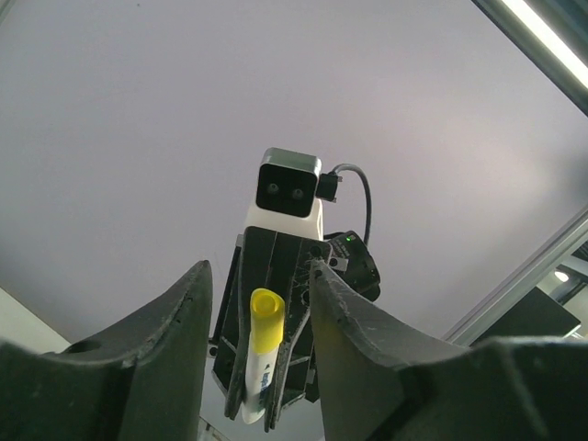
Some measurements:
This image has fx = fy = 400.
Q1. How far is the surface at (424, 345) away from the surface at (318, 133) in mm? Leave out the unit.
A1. 670

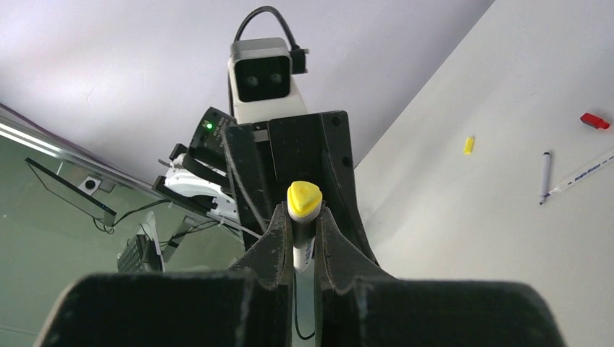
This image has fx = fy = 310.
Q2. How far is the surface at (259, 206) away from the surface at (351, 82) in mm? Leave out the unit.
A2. 713

